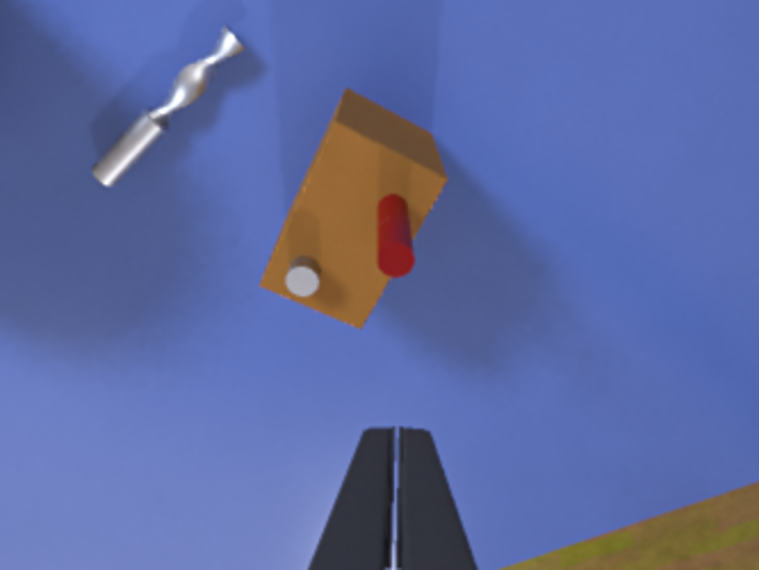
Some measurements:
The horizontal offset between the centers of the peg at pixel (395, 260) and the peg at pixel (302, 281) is 37 millimetres.
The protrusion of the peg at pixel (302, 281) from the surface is 9 millimetres.
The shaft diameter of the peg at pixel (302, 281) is 11 millimetres.
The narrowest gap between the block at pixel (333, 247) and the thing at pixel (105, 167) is 39 millimetres.
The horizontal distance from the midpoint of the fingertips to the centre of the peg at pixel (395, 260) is 30 millimetres.
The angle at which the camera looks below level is 63°.
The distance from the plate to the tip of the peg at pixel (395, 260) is 40 millimetres.
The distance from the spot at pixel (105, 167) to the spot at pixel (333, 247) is 109 millimetres.
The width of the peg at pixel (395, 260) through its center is 10 millimetres.
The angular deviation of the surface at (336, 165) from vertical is 90°.
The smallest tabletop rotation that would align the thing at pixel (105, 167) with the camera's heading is 48°.
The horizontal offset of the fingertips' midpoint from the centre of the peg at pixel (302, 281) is 31 millimetres.
